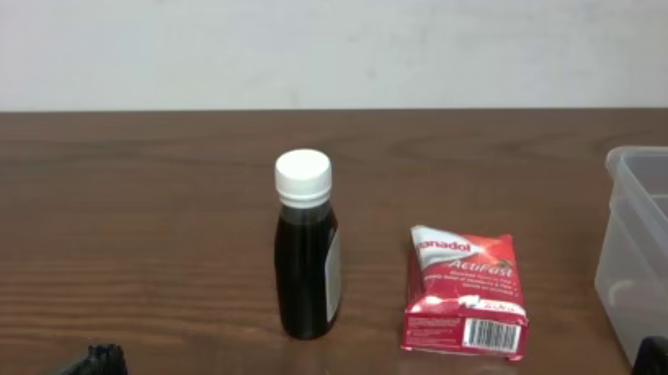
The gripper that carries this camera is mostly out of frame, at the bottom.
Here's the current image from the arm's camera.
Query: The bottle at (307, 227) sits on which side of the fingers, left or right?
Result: left
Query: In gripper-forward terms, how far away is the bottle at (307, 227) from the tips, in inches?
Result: 6.8
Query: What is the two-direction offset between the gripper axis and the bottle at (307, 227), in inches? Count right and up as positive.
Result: (-1.2, -3.0)
